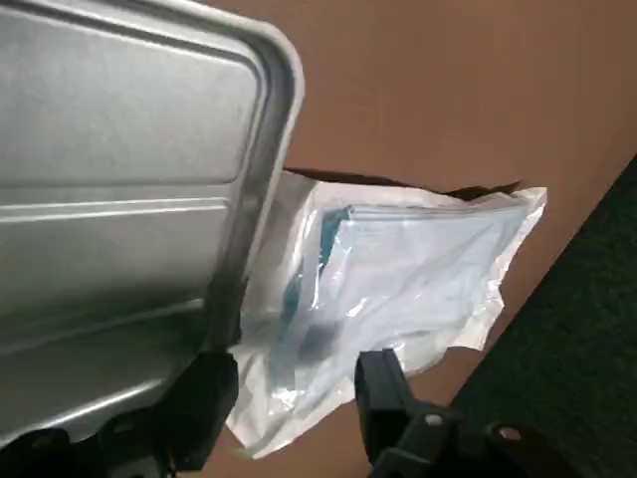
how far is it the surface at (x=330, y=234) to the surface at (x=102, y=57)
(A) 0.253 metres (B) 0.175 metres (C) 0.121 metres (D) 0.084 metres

D

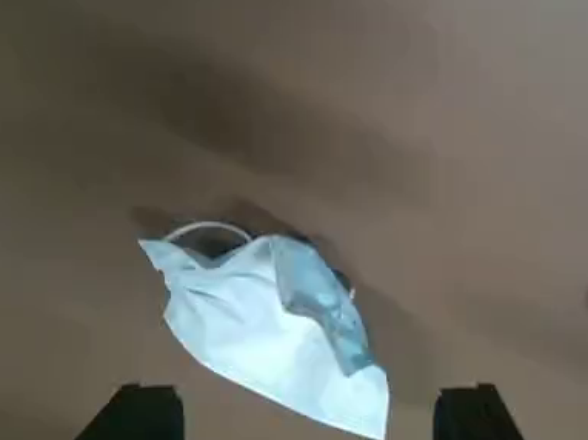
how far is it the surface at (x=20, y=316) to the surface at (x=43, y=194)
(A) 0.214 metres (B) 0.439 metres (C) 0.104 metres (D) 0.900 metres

C

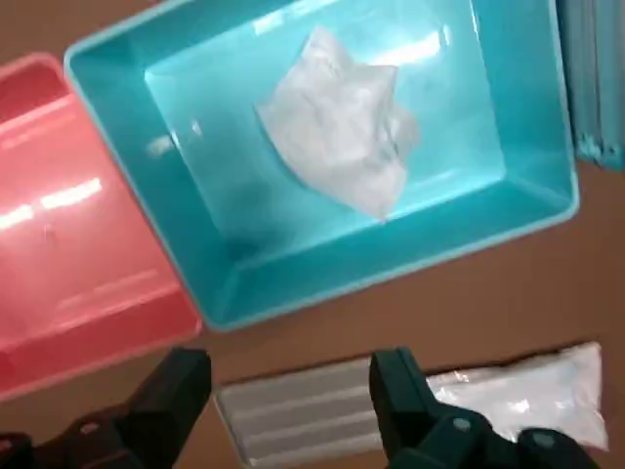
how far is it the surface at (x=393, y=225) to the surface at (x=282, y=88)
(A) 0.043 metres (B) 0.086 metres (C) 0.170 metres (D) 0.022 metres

C

